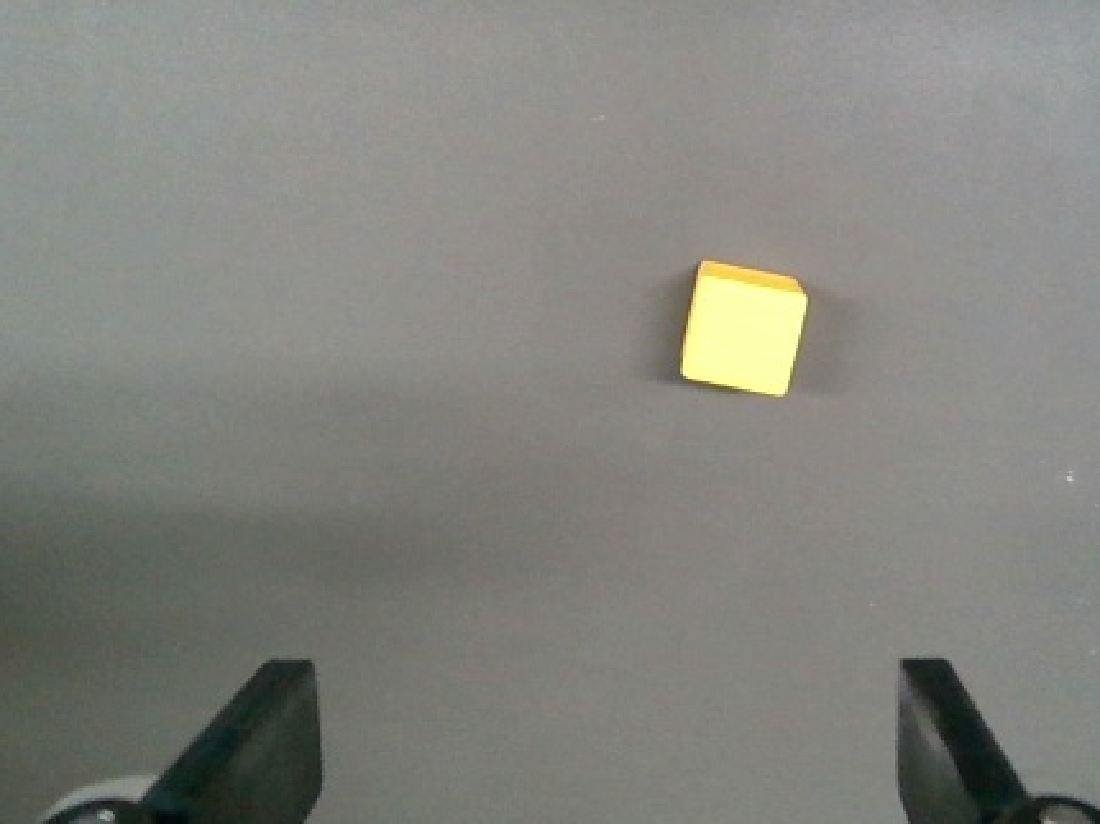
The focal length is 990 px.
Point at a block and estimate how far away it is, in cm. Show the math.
Pixel: (743, 328)
Opposite edges: (683, 317), (801, 342)
Size in the image = √((801 − 683)² + (342 − 317)²) = 121 px
Real size ≈ 5.6 cm
Depth = focal length × real size ÷ size in the image = 990 × 5.6 ÷ 121 = 45.8 cm
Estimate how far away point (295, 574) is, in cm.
54.8
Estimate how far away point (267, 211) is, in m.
0.506
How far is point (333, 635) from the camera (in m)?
0.556
